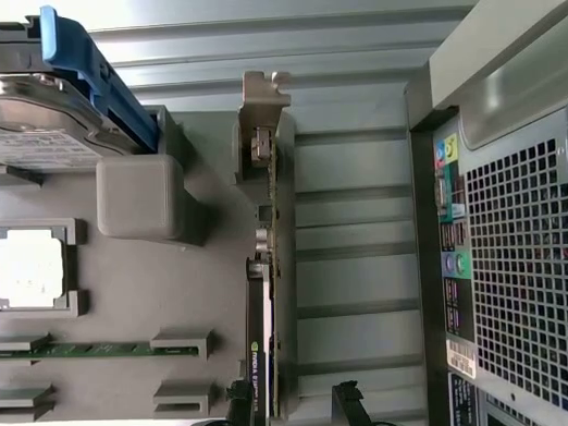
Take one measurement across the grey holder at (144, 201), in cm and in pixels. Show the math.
Physical span: about 3.0 cm
Opposite edges: (152, 155), (152, 240)
Apparent span = 240 - 155 = 85 px
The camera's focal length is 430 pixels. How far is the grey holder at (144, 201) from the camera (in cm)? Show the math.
Depth = focal length * physical span / apparent span = 430 * 3.0 / 85 = 15.2 cm
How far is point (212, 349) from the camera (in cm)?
29.2
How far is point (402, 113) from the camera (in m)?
0.295
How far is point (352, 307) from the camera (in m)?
0.299
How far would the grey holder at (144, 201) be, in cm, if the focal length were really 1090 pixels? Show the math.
Depth = focal length * physical span / apparent span = 1090 * 3.0 / 85 = 38.5 cm
